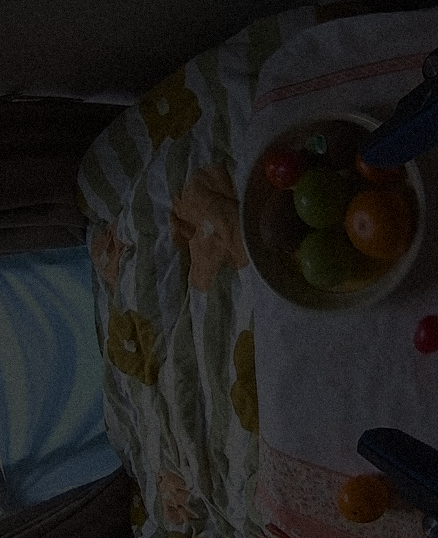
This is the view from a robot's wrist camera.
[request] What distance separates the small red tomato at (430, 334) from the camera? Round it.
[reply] 22 cm from the camera.
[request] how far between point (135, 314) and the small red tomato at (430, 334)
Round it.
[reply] My estimate is 78 cm.
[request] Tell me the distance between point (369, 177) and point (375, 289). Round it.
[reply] Roughly 10 cm in a straight line.
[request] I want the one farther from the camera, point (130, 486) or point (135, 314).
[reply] Point (130, 486) is deeper.
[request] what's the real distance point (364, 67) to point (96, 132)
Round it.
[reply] Roughly 123 cm in a straight line.
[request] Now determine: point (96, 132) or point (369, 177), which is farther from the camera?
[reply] Point (96, 132) sits farther back.
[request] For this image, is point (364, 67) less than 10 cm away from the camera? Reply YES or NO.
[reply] NO
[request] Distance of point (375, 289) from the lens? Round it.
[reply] I'd say 26 cm.
